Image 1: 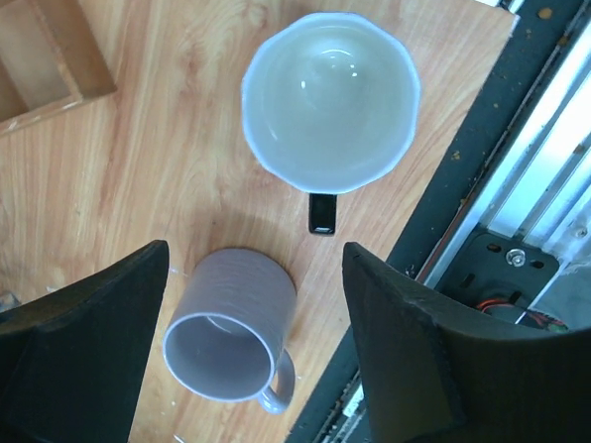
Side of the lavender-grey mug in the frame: left.
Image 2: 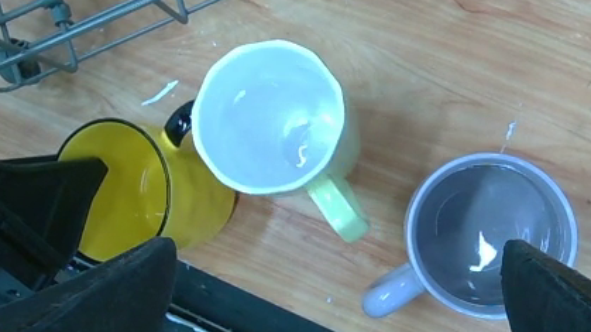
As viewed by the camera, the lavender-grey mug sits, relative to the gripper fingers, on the right.
